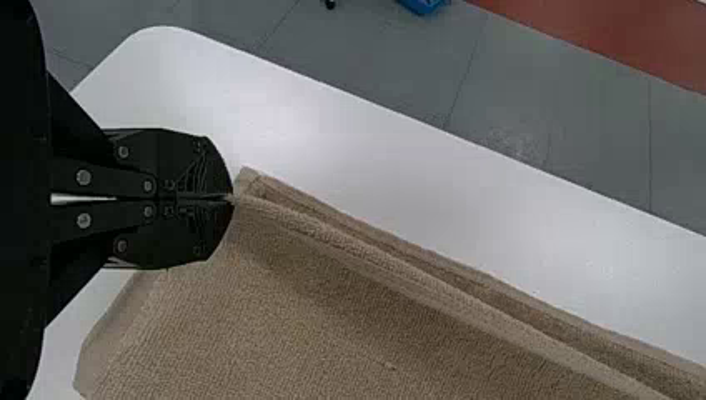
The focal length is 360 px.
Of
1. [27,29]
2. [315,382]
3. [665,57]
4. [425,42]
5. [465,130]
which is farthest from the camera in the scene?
[665,57]

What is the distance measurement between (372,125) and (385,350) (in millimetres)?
178

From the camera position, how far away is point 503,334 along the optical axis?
0.240 m

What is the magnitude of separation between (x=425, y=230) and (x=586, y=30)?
2.101 meters

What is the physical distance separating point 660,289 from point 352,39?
1470 mm

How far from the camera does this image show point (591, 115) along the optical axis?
1.548m

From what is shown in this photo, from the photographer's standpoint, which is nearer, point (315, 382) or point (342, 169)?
point (315, 382)

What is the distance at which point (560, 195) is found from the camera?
0.306 m

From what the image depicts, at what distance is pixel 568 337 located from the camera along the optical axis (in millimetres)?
252

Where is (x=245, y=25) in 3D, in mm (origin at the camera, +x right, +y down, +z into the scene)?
(-439, -706, 1465)

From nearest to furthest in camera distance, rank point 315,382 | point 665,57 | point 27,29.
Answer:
point 27,29, point 315,382, point 665,57

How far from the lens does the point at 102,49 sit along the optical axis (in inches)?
51.60

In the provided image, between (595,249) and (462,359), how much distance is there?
150 millimetres

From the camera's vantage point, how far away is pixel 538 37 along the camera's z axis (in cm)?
172.7

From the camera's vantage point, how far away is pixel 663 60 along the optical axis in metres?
1.796

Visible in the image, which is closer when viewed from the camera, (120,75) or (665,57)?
(120,75)

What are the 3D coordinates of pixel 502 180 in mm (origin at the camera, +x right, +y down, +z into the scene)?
(126, -15, 304)

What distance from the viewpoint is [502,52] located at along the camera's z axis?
163.7cm

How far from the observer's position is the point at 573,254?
28.4 cm

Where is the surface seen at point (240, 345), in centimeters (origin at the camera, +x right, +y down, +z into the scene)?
(-6.9, 9.0, 22.0)

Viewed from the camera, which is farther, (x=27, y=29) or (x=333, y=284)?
(x=333, y=284)

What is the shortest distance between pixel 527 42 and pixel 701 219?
1.025 meters

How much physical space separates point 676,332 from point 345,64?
54.11 inches
